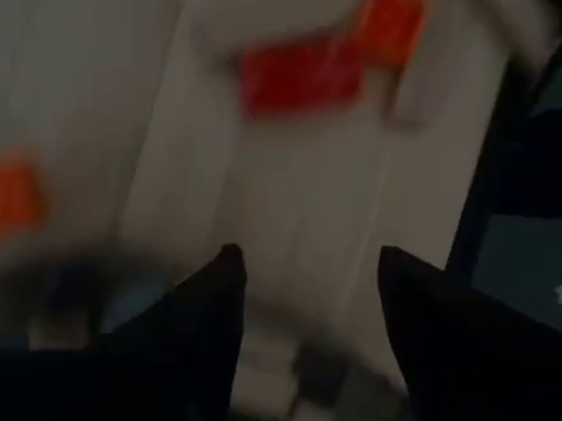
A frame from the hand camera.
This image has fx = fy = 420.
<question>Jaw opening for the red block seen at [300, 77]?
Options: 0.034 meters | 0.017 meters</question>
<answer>0.034 meters</answer>
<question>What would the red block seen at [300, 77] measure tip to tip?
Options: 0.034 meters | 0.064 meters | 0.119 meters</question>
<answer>0.064 meters</answer>
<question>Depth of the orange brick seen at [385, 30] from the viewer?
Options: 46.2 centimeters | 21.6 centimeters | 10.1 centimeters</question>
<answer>21.6 centimeters</answer>
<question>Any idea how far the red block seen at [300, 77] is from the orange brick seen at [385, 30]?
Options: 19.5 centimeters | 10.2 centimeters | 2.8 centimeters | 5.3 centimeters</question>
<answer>5.3 centimeters</answer>
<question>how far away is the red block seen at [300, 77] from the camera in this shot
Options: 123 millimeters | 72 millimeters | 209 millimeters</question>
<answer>209 millimeters</answer>
